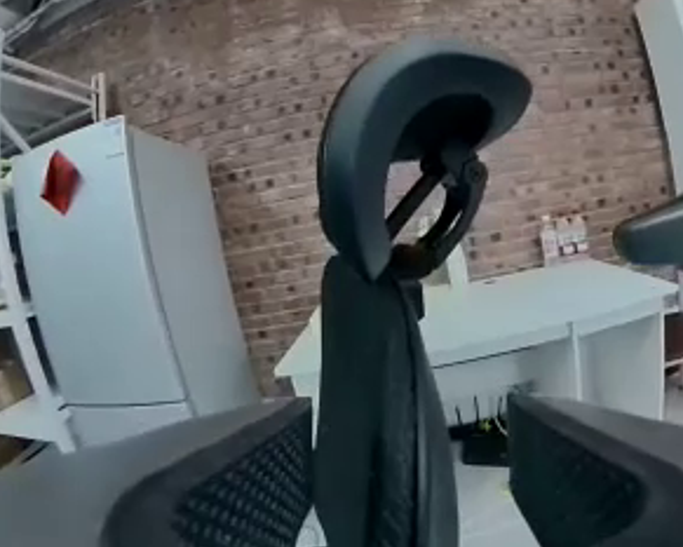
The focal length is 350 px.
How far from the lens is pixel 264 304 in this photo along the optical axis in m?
1.629

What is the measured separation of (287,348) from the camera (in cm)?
165.3

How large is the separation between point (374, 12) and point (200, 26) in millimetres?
833

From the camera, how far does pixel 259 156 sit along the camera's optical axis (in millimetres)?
1515

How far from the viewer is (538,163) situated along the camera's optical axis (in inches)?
52.61

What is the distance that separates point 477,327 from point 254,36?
1.540 m

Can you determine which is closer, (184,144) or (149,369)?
(149,369)

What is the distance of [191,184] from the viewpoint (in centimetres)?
133.2

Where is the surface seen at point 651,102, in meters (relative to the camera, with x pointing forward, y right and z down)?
(1.180, 1.479, -0.820)

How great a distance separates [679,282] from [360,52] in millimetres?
1915

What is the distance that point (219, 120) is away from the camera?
4.966ft

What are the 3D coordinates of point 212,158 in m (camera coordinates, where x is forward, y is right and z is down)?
(1.548, -0.593, -0.503)

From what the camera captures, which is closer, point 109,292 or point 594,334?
point 109,292

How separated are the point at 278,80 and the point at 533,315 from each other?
4.574 feet

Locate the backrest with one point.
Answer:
[379,341]

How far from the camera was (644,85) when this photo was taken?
1.171 m

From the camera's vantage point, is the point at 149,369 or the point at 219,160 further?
the point at 219,160

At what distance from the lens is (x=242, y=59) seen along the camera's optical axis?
1.449 metres
